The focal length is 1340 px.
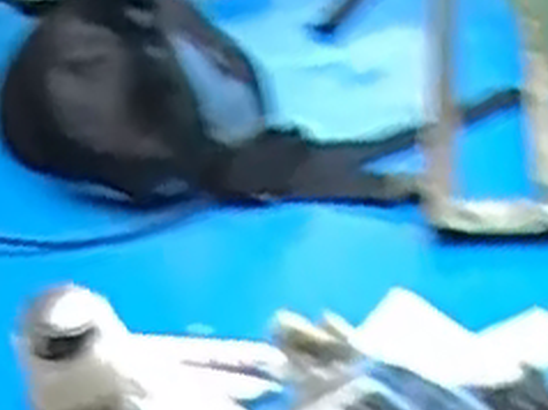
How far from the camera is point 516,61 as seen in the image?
1.146m

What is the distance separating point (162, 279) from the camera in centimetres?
101.5

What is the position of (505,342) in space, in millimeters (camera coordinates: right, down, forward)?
(139, 83, 810)

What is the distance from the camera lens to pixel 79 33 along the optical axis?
1054mm

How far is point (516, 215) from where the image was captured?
959 mm

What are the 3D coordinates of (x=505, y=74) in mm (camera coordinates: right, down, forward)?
(193, -108, 1142)

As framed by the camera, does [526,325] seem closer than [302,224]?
Yes

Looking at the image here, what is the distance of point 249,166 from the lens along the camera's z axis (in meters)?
1.041

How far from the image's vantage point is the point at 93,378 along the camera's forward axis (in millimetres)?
712

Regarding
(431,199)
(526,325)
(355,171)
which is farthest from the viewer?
(355,171)

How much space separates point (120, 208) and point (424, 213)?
226 millimetres

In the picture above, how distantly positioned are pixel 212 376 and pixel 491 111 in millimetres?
404

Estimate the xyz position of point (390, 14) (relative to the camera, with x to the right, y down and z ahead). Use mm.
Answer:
(115, -188, 1354)

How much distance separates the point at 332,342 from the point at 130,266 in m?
0.277

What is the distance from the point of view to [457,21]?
121.1cm

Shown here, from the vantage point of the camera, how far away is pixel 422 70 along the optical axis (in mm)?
1184

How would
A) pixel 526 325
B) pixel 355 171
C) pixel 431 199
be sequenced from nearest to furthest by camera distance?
pixel 526 325 → pixel 431 199 → pixel 355 171

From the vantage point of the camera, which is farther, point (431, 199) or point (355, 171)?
point (355, 171)

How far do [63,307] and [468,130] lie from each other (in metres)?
0.433

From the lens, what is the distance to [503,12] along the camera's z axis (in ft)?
3.849

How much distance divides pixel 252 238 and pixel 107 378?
31.3 cm

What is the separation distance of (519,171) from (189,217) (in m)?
0.257
